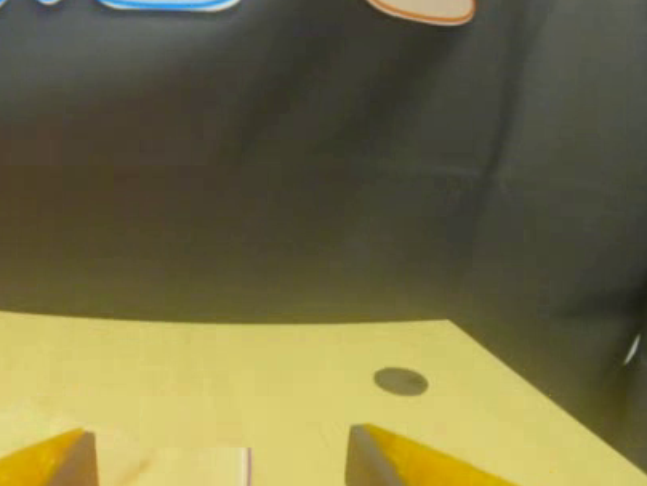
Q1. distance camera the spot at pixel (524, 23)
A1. 528 millimeters

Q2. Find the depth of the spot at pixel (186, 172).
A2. 481 millimeters

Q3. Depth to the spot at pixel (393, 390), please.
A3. 430 millimeters

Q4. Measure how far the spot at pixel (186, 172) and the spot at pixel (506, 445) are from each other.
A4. 400 millimeters

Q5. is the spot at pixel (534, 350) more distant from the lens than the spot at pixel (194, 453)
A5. yes

